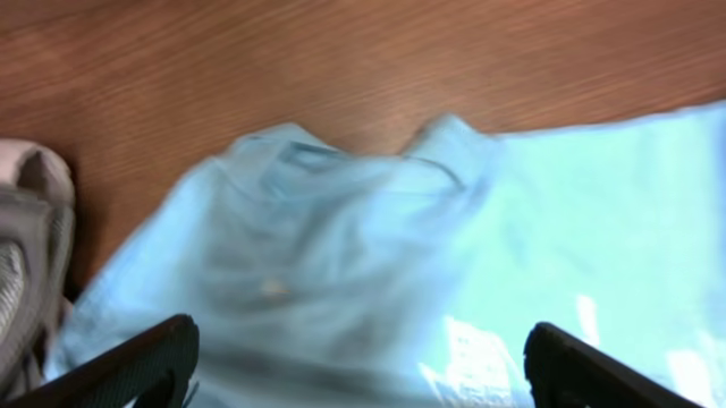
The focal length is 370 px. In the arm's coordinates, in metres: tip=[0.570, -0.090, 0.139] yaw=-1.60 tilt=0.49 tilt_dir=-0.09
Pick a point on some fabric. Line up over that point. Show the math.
Fabric: pixel (366, 272)
Spot straight below the gripper: (355, 265)
Gap right in the picture ≈ 0.007 m
Gap up in the picture ≈ -0.004 m
Picture right, in the arm's axes = (cos(yaw), sin(yaw)) = (cos(-1.60), sin(-1.60)) = (-0.029, -1.000)
Picture up, in the arm's axes = (-sin(yaw), cos(yaw)) = (1.000, -0.029)
Move = gap right × picture right + gap up × picture up = 0.007 × (-0.029, -1.000) + (-0.004) × (1.000, -0.029) = (-0.004, -0.007) m
New position = tip + move = (0.570, -0.090) + (-0.004, -0.007) = (0.566, -0.097) m
Length of the move = √((-0.004)² + (-0.007)²) = 0.008 m
Lined up already (within 0.02 m)? 0.008 < 0.02, so yes
